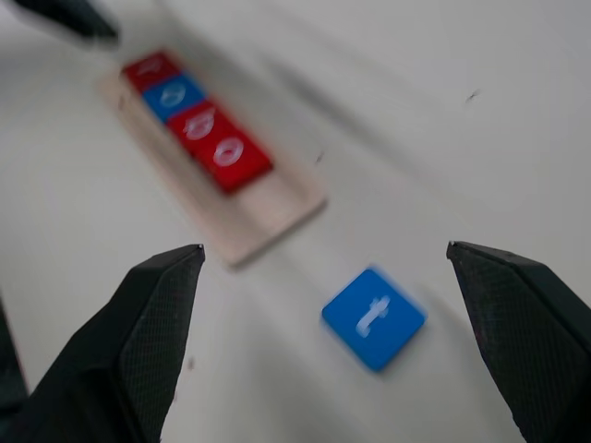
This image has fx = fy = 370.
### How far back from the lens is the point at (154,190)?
Around 207 millimetres.

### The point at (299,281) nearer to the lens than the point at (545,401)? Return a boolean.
False

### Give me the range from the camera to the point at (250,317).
Around 165 millimetres.

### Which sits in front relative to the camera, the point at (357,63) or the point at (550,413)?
The point at (550,413).

